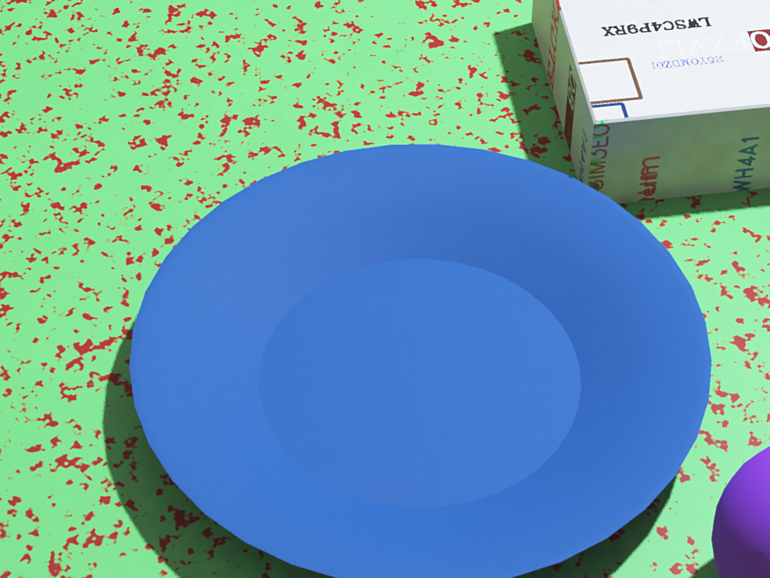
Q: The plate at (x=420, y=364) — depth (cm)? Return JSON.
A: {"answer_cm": 61.7}
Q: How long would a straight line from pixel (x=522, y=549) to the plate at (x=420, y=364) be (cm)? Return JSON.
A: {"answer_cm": 8.3}
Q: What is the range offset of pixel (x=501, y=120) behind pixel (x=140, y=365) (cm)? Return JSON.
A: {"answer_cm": 9.9}
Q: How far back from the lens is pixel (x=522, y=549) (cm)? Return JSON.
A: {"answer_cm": 55.6}
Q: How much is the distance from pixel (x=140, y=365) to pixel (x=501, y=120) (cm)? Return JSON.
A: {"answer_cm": 17.2}
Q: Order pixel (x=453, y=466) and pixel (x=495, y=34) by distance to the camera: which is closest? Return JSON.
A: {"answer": "pixel (x=453, y=466)"}
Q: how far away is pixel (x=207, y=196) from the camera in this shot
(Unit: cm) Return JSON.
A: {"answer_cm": 67.3}
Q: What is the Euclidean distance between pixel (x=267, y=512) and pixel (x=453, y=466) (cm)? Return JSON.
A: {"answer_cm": 6.0}
